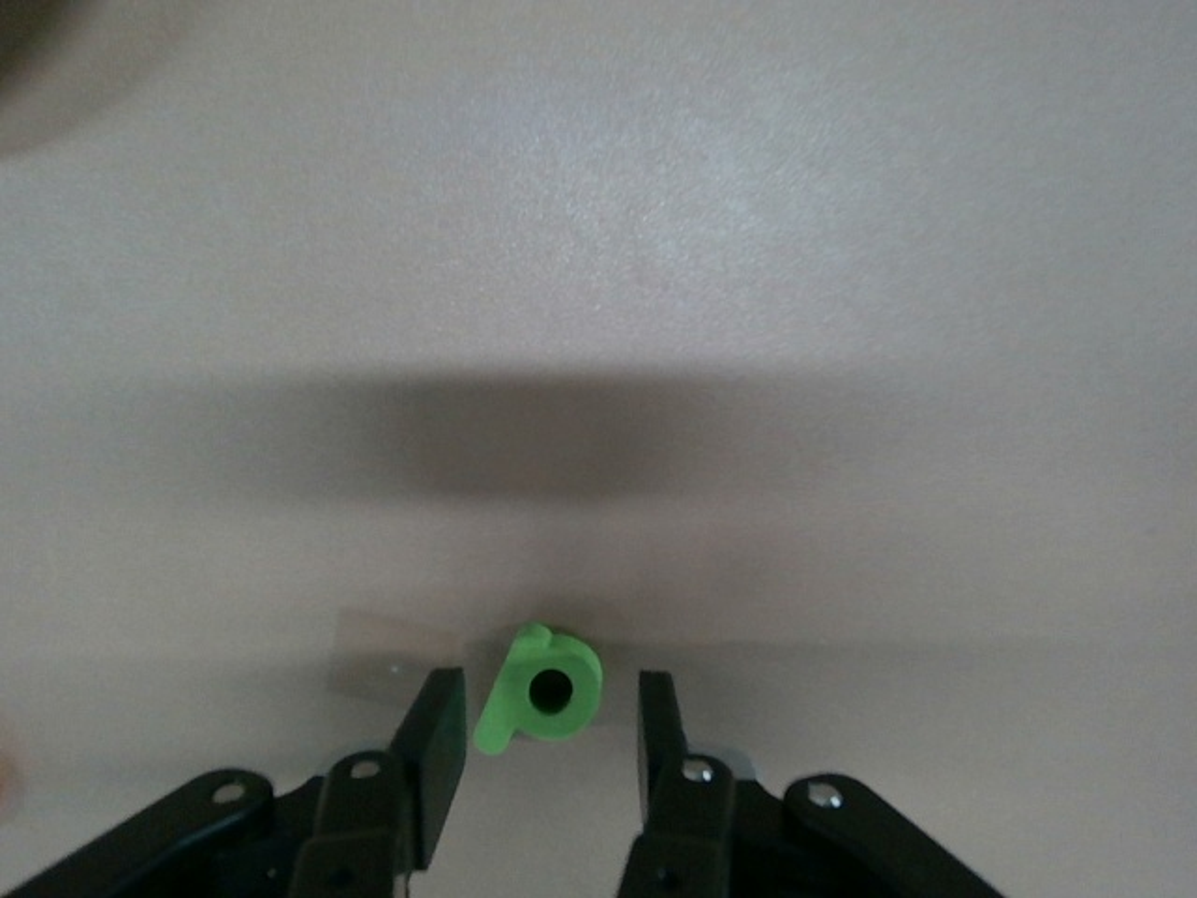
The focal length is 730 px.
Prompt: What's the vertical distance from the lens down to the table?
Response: ~16.5 cm

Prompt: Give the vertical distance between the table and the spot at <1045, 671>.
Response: ~0.0 cm

